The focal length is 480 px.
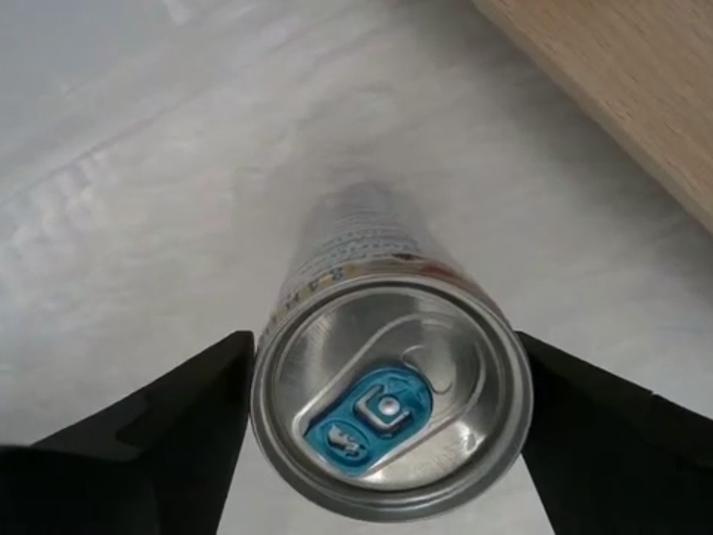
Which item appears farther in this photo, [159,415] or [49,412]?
[49,412]

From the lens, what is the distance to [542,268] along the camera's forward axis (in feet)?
0.753

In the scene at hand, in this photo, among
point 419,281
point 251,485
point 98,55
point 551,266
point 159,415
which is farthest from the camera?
point 251,485

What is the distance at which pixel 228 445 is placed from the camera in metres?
0.088

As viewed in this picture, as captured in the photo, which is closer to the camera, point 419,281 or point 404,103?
point 419,281

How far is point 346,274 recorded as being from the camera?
0.290ft

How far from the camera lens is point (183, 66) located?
0.642 feet

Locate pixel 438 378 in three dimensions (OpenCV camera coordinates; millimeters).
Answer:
(15, 21, 92)

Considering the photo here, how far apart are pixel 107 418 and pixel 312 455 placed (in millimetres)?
42

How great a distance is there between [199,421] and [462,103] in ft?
0.579

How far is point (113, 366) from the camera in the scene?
23.1cm

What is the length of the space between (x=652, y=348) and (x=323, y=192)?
0.177 metres

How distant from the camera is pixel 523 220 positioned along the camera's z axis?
0.223m

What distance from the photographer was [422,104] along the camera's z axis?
20.6 centimetres

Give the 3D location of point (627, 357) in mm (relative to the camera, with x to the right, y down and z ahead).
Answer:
(132, 44, 245)

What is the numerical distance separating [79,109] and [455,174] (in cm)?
16.6

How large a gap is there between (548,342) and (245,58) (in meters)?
0.190

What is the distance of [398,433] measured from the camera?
0.301ft

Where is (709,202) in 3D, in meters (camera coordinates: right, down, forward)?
(0.120, -0.022, 0.174)

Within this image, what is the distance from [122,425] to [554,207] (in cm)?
20.5

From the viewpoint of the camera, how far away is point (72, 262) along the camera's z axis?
216mm

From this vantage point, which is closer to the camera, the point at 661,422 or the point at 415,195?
the point at 661,422

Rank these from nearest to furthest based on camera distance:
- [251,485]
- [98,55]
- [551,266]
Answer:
[98,55] < [551,266] < [251,485]
